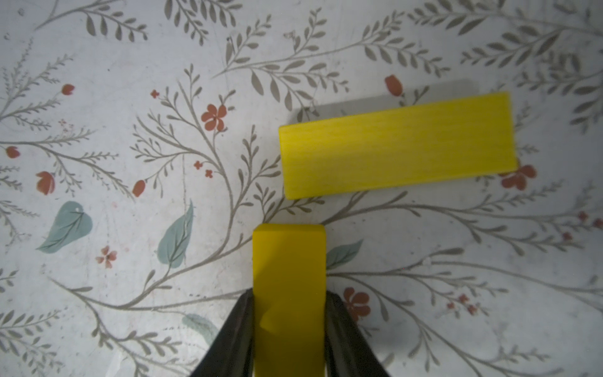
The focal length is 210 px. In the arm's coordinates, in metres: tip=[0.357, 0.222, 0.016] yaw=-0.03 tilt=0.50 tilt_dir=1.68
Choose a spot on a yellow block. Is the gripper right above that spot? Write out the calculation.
Yellow block: pixel (451, 139)
Going straight down, the gripper lands at: (293, 305)
Offset right in the image ~ 0.062 m
Offset up in the image ~ 0.067 m
Image right, in the arm's axes = (cos(yaw), sin(yaw)) = (cos(-0.03), sin(-0.03)) = (1.000, -0.030)
Image up, in the arm's axes = (-sin(yaw), cos(yaw)) = (0.030, 1.000)
Move = offset right * image right + offset up * image up = 0.062 * (1.000, -0.030) + 0.067 * (0.030, 1.000) = (0.064, 0.065) m
Goal = tip + move = (0.357, 0.222) + (0.064, 0.065) = (0.421, 0.287) m
Distance to move = sqrt(0.064**2 + 0.065**2) = 0.091 m
Lined up (within 0.02 m)? 0.091 >= 0.02, so no
